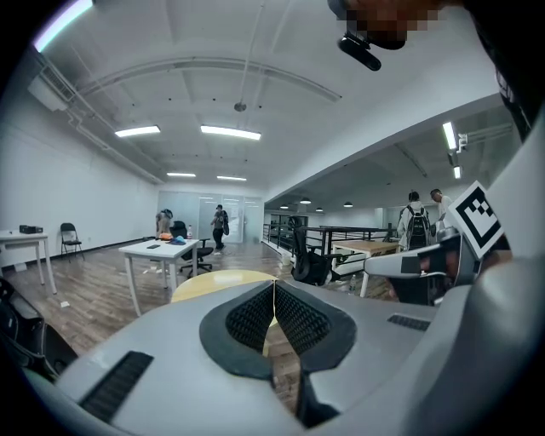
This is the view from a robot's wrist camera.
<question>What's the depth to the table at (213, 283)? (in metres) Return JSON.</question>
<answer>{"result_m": 0.65}</answer>
